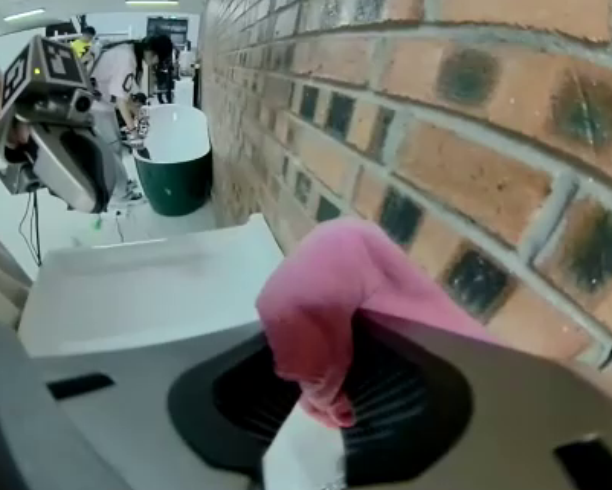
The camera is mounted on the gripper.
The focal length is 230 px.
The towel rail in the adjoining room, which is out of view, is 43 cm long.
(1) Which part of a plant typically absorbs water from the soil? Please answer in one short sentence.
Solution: The roots typically absorb water from the soil.
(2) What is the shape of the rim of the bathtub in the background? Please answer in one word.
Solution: Oval
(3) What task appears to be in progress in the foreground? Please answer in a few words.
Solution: Handling a piece of cloth
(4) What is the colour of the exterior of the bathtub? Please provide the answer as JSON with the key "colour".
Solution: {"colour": "dark green"}
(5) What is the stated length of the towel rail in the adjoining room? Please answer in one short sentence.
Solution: The towel rail is 43 cm long.
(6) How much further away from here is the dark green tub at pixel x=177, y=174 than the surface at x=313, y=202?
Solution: Around 115.1 cm.
